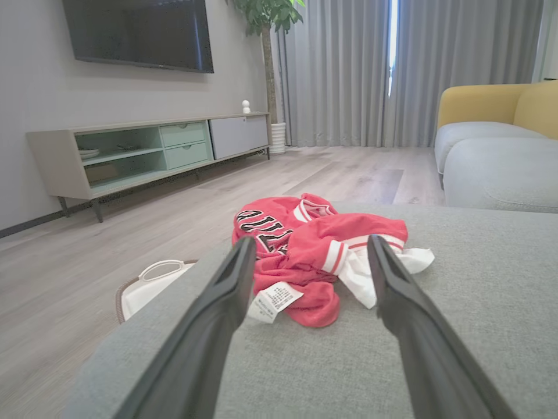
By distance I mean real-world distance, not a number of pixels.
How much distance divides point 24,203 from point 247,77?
2.426 m

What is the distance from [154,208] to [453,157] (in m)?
1.701

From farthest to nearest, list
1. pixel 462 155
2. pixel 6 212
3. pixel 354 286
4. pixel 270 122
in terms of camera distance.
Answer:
pixel 270 122, pixel 6 212, pixel 462 155, pixel 354 286

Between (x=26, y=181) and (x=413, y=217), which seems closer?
(x=413, y=217)

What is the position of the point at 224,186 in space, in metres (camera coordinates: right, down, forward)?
(-0.405, -0.171, 2.219)

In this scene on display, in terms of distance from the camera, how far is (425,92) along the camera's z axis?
3.194 metres

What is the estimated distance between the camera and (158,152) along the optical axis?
2.007 meters

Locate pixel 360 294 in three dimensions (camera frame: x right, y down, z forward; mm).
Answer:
(75, 78, 251)

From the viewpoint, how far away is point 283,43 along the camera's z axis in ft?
12.306

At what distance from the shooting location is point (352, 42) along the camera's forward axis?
3.395 m

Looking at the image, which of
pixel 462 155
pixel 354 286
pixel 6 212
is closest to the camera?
pixel 354 286

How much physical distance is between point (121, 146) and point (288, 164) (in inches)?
55.43

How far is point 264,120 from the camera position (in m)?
3.014

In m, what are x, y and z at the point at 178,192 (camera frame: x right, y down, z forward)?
(-0.719, -0.117, 2.149)

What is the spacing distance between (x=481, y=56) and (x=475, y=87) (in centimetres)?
87.9

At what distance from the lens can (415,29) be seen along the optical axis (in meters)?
3.056

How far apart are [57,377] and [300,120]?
12.286 feet

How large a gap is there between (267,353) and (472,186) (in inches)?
31.13

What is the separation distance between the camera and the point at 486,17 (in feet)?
8.953

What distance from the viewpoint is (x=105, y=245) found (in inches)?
54.50

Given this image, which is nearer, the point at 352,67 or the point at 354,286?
the point at 354,286

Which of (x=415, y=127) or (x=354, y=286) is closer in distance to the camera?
(x=354, y=286)

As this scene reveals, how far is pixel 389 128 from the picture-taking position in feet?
11.434
